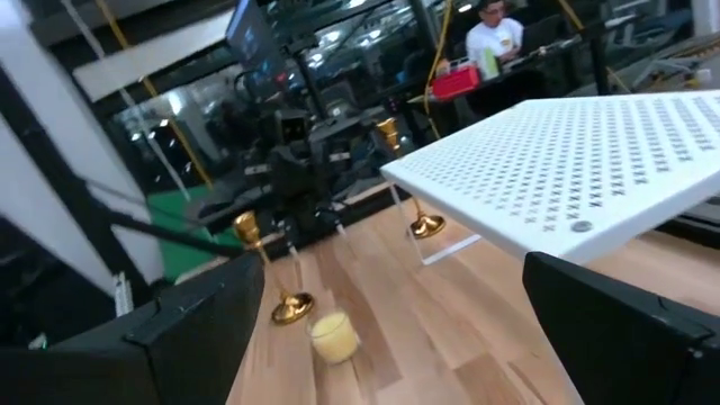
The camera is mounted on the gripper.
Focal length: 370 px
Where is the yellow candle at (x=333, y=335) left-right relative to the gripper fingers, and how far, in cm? 4.5 centimeters left
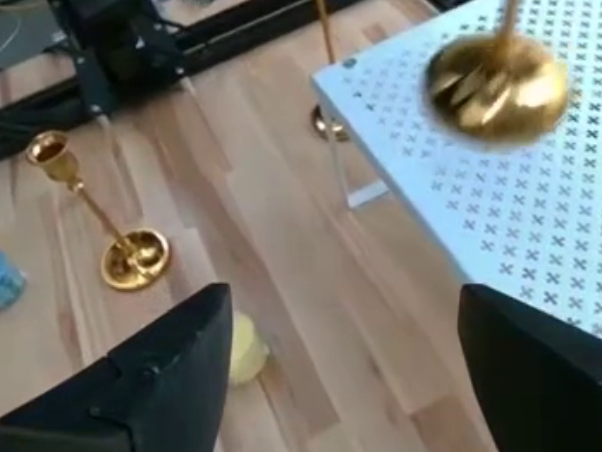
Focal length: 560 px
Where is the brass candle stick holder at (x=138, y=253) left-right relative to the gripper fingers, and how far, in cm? 16.3 centimeters left
